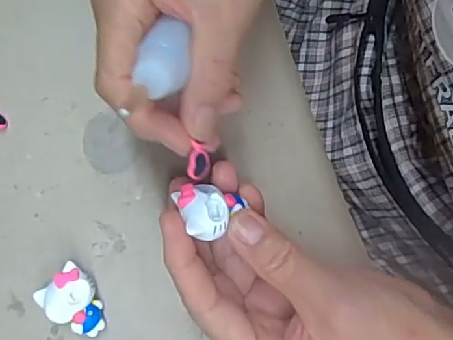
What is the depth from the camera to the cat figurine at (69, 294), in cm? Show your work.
Edges: (53, 277), (103, 330)
Actual span parallel to the image plane ≈ 3.7 cm
Apparent span = √((103 − 53)² + (330 − 277)²) = 73 px
Focal length ≈ 510 px
Distance from the camera = focal length × actual span ÷ apparent span = 510 × 3.7 ÷ 73 = 25.8 cm
